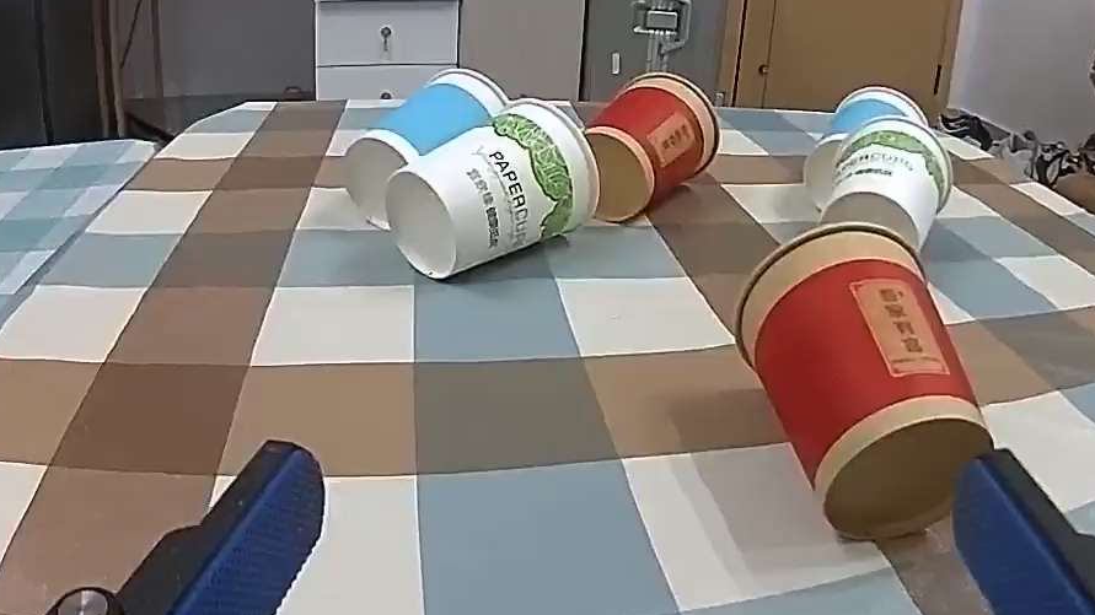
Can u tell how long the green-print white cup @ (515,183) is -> About 10.3 centimetres
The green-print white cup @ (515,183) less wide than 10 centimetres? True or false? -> True
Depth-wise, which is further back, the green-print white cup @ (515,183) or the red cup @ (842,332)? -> The green-print white cup
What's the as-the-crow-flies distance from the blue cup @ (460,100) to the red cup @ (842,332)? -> About 26.6 centimetres
